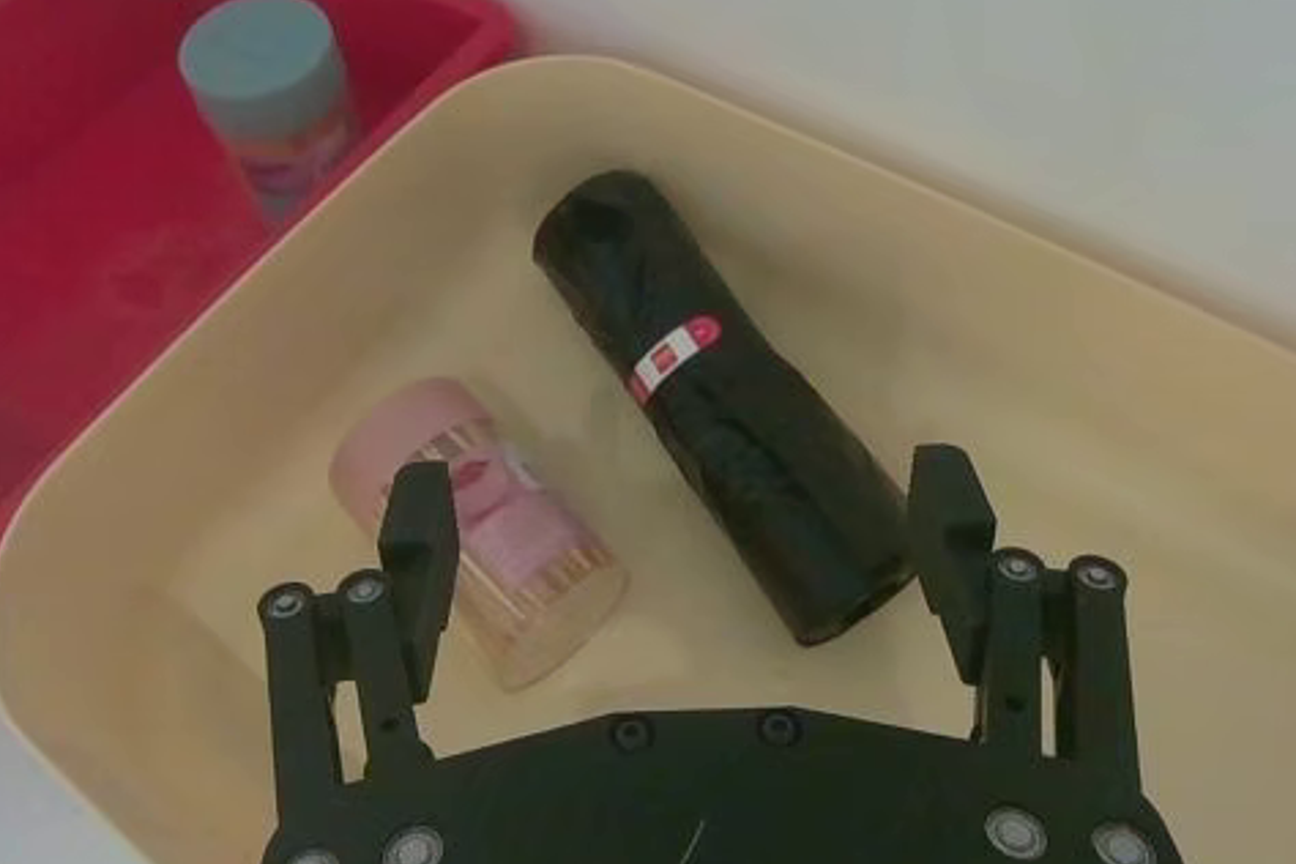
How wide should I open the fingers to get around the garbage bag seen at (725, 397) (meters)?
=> Roughly 0.044 m.
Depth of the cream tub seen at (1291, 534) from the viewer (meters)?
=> Roughly 0.302 m.
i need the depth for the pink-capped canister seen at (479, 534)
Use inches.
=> Roughly 11.6 in.
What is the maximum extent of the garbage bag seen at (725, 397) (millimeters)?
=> Roughly 161 mm.
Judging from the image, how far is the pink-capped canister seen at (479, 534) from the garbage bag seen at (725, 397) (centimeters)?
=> Roughly 8.0 cm.
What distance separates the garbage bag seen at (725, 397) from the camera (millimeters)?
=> Roughly 313 mm.
